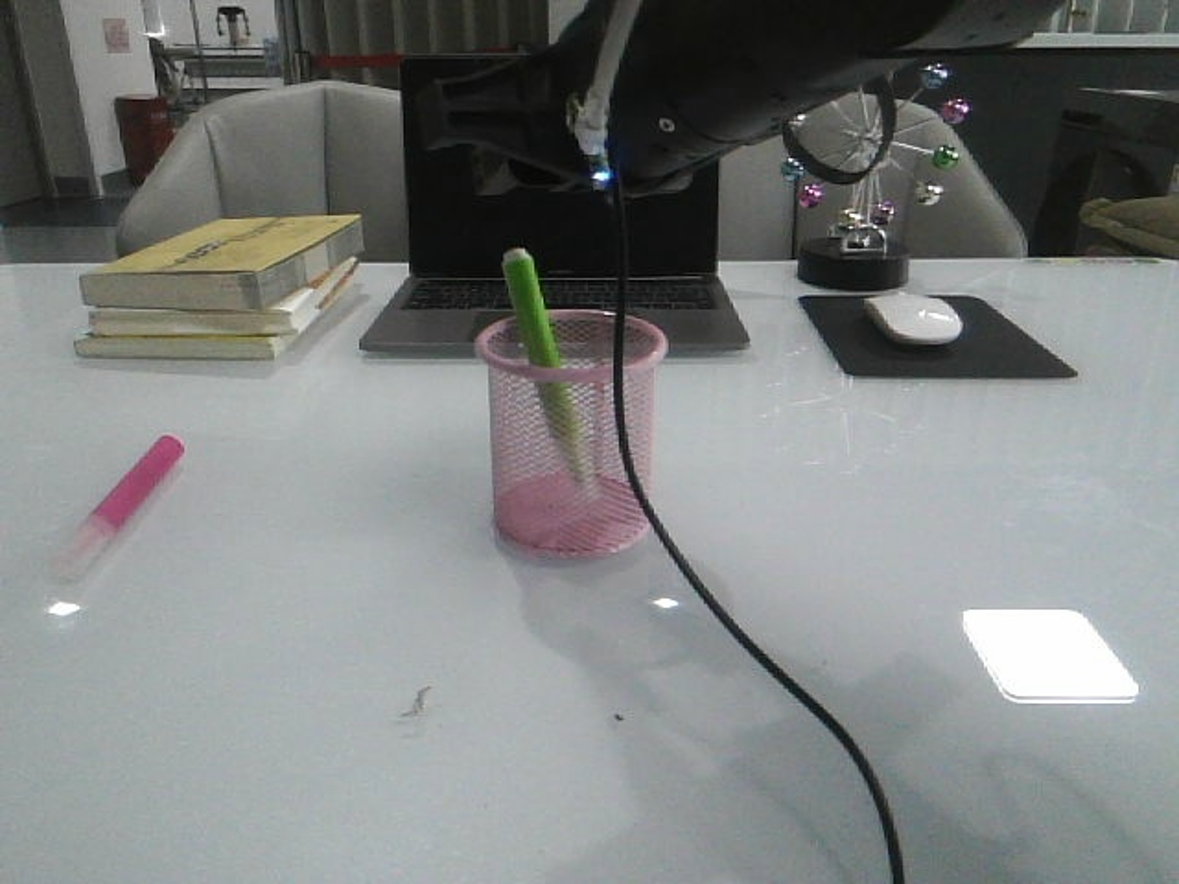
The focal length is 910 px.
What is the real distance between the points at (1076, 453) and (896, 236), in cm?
60.4
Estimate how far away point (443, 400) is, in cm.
62.6
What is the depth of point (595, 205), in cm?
86.6
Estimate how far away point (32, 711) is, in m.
0.344
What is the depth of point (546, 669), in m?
0.367
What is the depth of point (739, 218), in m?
1.119
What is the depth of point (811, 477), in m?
0.514
